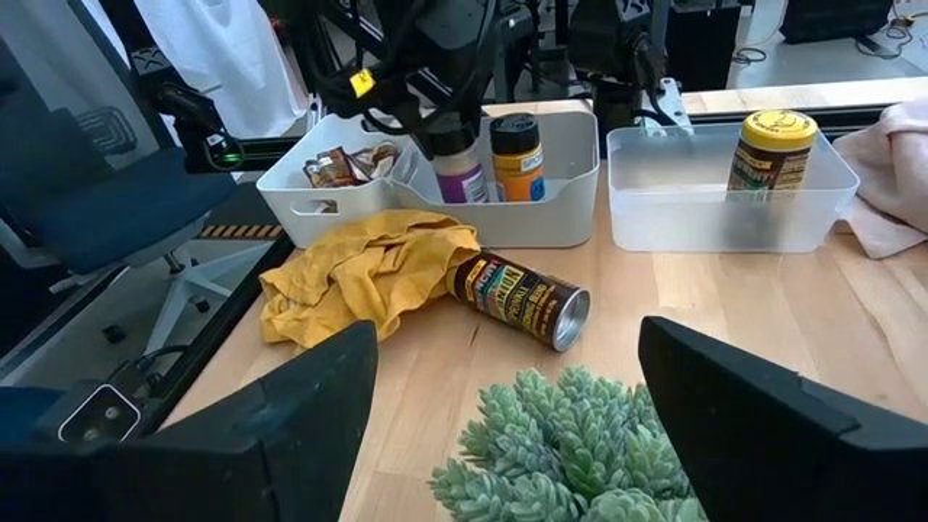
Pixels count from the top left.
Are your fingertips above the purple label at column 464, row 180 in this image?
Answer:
no
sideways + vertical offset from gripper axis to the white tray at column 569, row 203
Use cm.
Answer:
8.4 centimeters to the right, 4.5 centimeters down
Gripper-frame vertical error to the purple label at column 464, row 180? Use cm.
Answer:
3.3 centimeters down
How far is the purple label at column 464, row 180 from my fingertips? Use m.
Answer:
approximately 0.359 meters
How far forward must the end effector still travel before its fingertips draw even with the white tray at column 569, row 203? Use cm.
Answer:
approximately 31.6 centimeters
